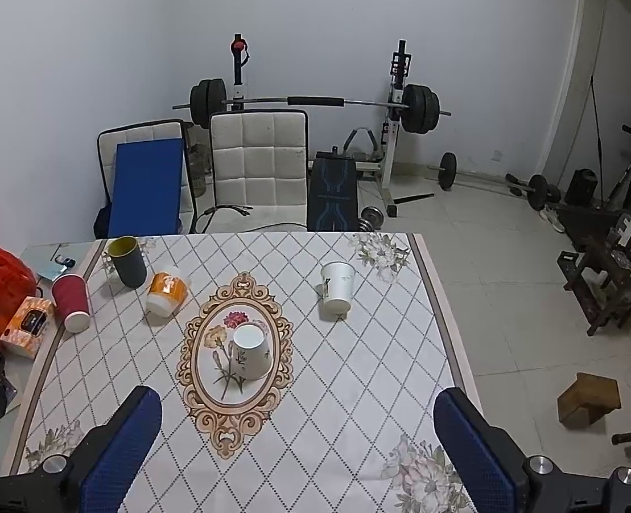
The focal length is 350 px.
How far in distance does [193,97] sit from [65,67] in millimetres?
895

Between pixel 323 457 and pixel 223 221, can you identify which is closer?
pixel 323 457

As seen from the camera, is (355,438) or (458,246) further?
(458,246)

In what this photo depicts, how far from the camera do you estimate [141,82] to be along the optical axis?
61.27 inches

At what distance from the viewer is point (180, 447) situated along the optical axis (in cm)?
48.5

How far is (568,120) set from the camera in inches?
88.64

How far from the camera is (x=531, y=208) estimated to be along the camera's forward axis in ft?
8.438

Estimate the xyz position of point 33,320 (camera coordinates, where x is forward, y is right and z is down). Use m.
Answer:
(0.616, -0.660, 0.134)

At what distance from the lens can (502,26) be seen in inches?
71.16

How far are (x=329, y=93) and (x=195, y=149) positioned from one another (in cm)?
94.0

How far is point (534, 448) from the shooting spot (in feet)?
3.745

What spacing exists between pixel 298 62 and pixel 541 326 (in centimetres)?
213.2

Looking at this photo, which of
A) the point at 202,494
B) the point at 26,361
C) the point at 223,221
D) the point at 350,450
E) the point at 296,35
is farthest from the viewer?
the point at 296,35

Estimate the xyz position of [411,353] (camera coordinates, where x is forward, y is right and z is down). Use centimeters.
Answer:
(65.4, 19.2, 18.8)

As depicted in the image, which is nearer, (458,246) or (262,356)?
(262,356)

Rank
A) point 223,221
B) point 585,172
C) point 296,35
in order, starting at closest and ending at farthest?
point 223,221 → point 296,35 → point 585,172

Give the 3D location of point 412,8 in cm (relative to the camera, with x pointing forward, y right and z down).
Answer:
(175.8, 63.3, -158.7)

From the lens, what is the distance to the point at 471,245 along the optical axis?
6.942ft

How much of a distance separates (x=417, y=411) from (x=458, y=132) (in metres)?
2.424

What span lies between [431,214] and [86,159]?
207.6 cm

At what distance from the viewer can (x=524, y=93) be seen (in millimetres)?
2182

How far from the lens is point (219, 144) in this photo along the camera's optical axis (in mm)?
1221

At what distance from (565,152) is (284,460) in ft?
10.867
